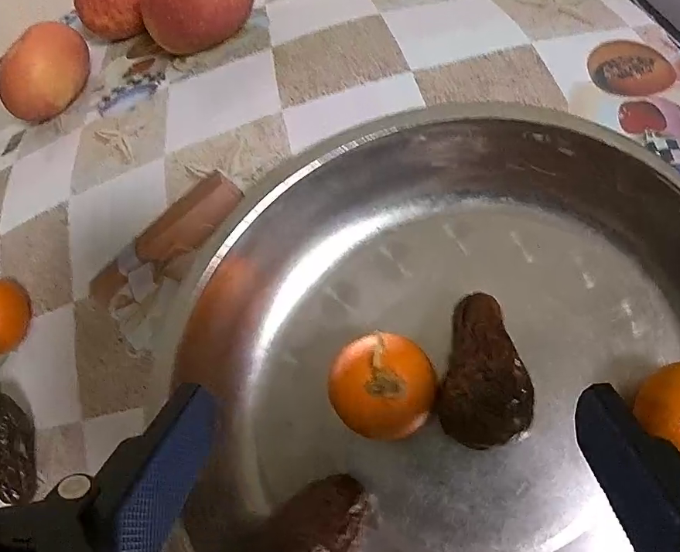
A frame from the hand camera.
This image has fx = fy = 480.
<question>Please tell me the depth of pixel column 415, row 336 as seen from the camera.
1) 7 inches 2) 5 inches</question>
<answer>1)</answer>
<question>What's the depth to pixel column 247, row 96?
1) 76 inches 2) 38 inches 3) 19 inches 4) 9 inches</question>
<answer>4)</answer>
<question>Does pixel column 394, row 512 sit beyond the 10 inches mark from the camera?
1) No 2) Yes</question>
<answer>1)</answer>
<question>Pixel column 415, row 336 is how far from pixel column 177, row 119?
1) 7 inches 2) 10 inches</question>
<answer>1)</answer>
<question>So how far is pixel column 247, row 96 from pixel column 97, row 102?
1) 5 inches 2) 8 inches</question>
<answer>1)</answer>
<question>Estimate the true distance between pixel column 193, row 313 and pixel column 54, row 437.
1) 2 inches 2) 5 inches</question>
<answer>2)</answer>
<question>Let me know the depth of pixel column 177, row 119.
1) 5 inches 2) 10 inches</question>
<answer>2)</answer>
